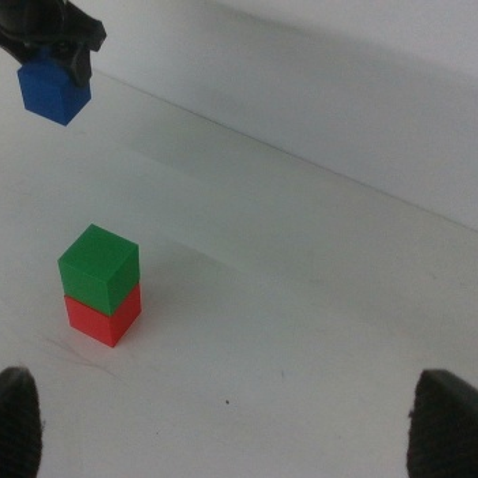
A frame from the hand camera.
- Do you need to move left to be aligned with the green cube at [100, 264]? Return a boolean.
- true
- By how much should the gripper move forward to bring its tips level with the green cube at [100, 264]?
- 15.0 in
